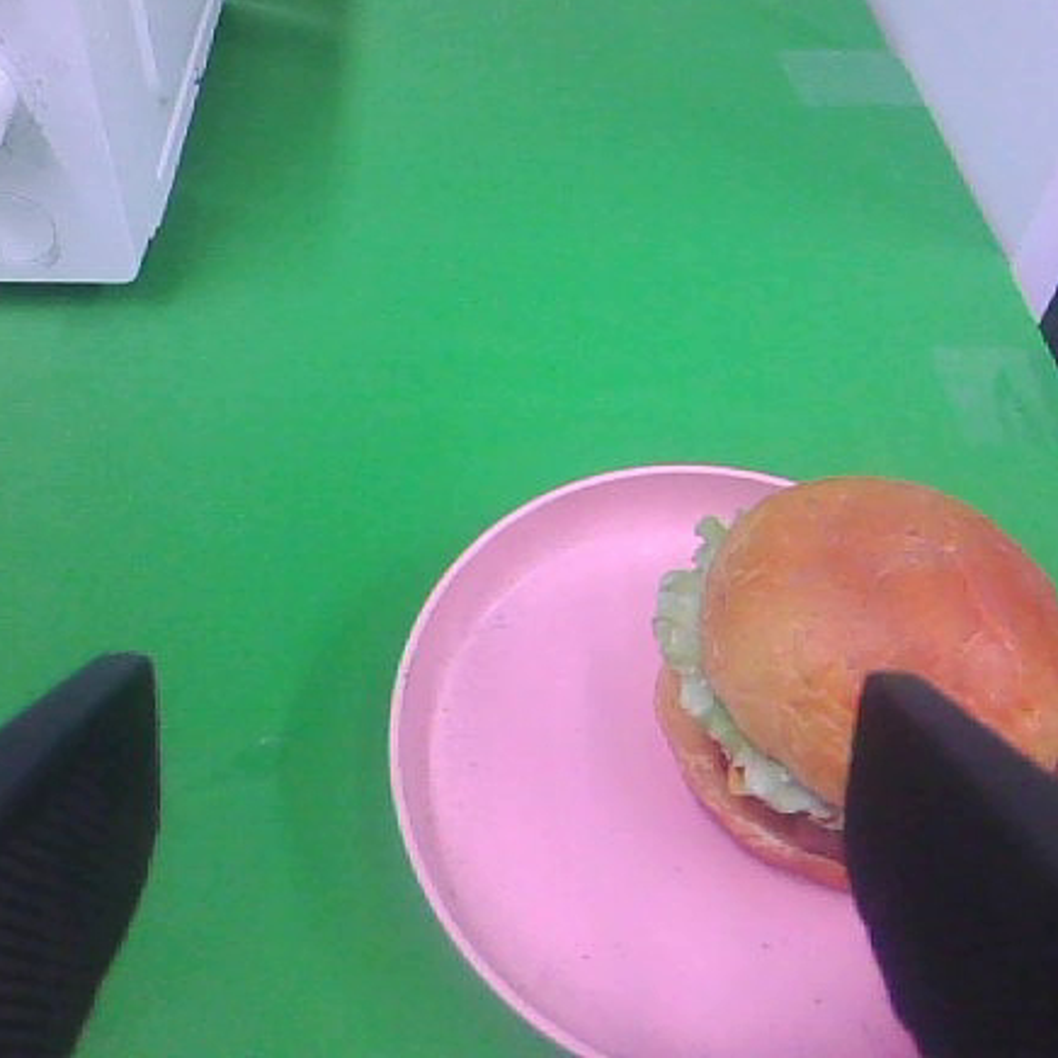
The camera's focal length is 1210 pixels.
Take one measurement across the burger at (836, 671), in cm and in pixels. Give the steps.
Actual size ≈ 11.5 cm
Edges: (675, 752), (1040, 570)
Size in pixels = sqrt((1040 - 675)^2 + (752 - 570)^2) = 408 px
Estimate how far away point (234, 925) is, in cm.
33.9
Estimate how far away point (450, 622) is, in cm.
39.6
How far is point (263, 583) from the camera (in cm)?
41.5
